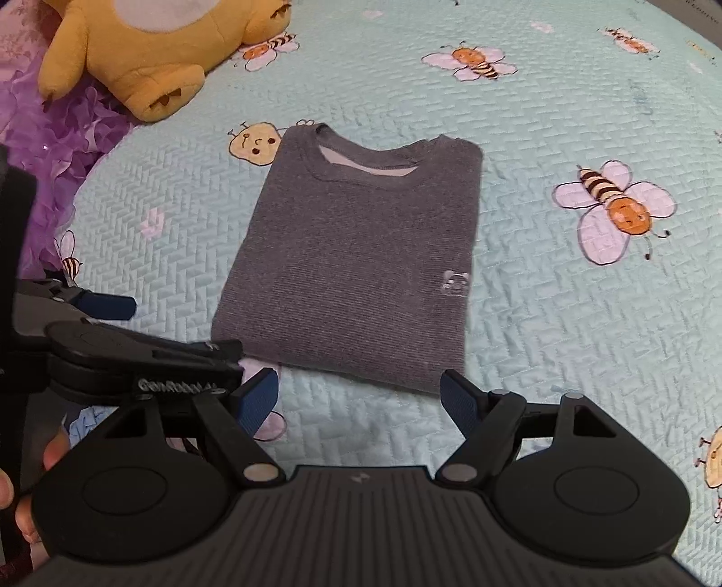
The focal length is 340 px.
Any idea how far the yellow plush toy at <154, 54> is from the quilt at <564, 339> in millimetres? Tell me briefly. Looks like 739 mm.
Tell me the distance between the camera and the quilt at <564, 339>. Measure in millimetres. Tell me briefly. 266 mm.
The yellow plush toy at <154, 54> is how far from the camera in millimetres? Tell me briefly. Depth: 396 mm.
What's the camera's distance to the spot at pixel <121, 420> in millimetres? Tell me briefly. It's 67 mm away.
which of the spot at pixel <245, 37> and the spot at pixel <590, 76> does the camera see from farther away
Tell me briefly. the spot at pixel <245, 37>
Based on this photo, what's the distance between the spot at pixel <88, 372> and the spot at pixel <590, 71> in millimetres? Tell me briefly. Around 692 mm, point to point.
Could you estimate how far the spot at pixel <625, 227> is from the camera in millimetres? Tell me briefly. Somewhere near 287 mm.
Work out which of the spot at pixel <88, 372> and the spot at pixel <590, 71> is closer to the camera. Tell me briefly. The spot at pixel <88, 372> sits closer.
